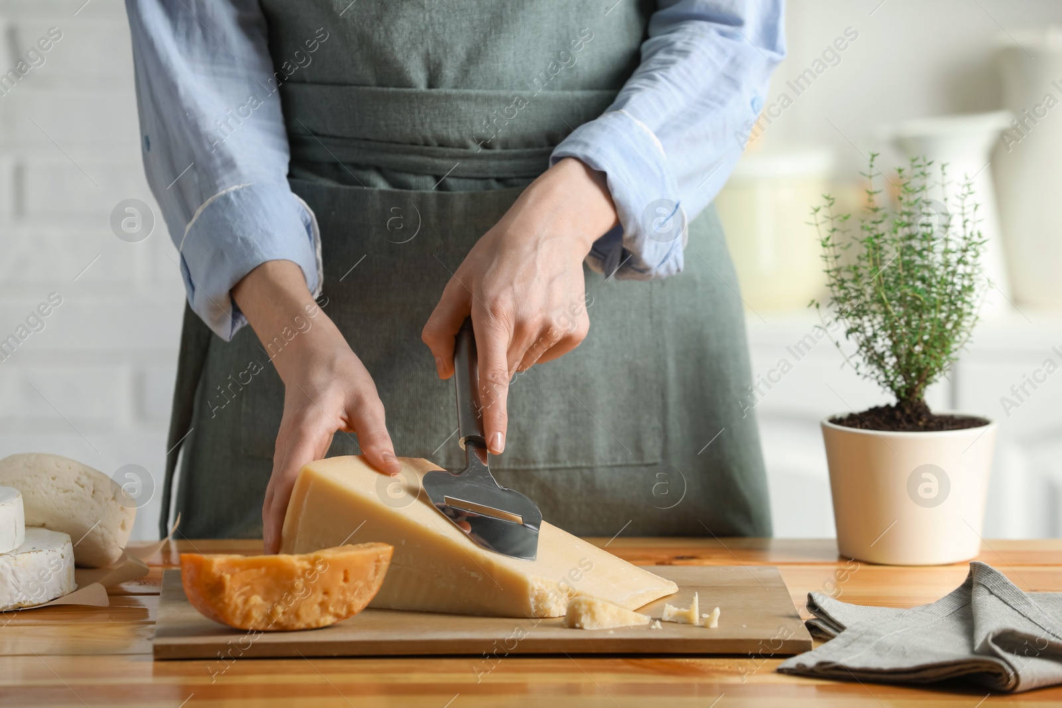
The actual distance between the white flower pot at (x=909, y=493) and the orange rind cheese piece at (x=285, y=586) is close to 47 centimetres.
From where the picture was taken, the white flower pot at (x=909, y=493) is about 108 centimetres away.
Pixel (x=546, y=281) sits 103 centimetres from the camera.
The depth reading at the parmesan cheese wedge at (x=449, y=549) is 95 centimetres.
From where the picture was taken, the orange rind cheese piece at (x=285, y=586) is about 90 centimetres away.
